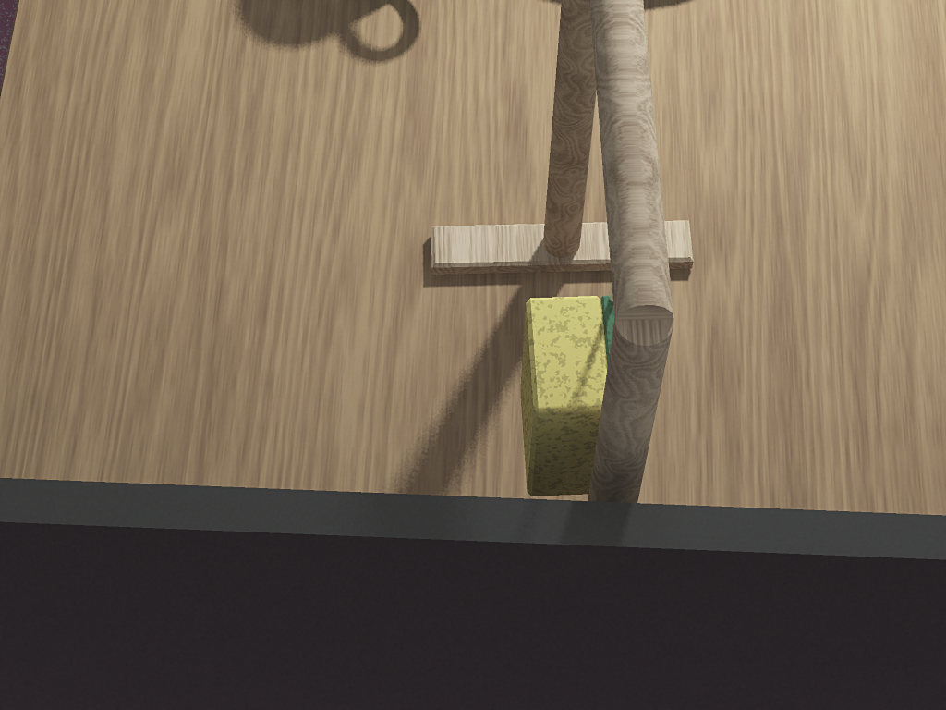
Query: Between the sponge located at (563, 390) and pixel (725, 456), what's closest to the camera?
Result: the sponge located at (563, 390)
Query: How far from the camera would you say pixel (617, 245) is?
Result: 74.4cm
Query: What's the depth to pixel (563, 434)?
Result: 85.1cm
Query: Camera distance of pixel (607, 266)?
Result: 117.0cm
